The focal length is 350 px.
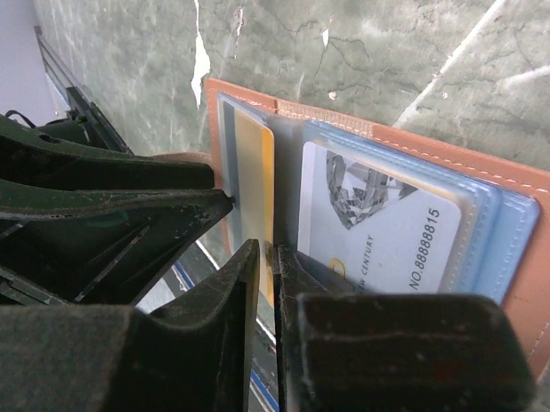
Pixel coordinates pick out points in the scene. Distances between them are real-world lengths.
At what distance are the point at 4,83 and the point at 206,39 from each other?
1.935ft

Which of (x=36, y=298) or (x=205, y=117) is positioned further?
(x=205, y=117)

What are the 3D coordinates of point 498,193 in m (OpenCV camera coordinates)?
(0.050, -0.003, 0.076)

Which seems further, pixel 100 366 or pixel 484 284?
pixel 484 284

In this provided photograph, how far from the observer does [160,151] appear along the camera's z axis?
0.266 metres

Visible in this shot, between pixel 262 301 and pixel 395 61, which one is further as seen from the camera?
pixel 262 301

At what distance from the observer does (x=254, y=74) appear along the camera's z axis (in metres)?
0.143

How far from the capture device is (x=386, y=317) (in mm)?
32

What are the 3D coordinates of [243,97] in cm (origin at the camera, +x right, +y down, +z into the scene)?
(-1.4, -4.7, 15.1)

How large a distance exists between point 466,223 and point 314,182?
0.049 meters

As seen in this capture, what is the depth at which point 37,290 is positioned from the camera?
0.135 meters

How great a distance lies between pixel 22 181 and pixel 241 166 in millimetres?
99

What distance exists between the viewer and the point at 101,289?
0.158m

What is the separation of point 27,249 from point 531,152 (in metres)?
0.167

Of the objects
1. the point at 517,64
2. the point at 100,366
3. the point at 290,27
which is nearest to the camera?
the point at 100,366

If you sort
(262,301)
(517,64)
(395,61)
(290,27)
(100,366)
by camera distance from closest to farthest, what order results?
(100,366)
(517,64)
(395,61)
(290,27)
(262,301)

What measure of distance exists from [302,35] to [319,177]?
0.048 meters

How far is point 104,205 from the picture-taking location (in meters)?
0.138

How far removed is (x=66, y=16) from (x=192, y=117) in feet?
0.950

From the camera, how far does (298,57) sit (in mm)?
120

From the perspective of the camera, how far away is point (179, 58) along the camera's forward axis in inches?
7.58

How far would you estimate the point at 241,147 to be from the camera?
153 millimetres

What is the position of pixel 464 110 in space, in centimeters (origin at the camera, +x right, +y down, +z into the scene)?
(4.5, -2.3, 8.2)
